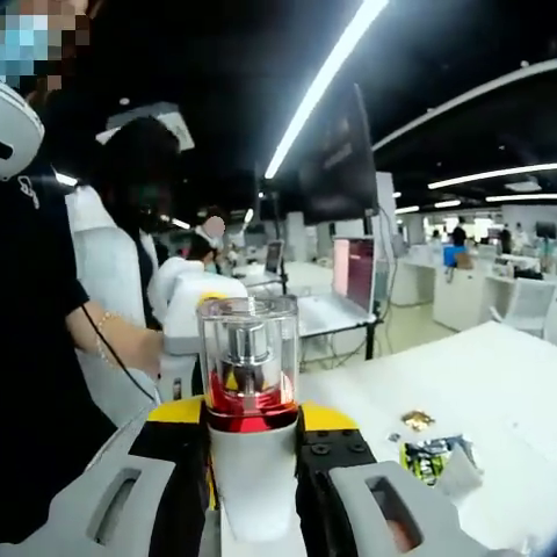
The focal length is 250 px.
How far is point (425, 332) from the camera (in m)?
2.378
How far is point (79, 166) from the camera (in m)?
2.669
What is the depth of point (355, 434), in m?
0.074
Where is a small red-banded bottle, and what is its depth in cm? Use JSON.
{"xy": [247, 333], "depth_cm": 8.3}
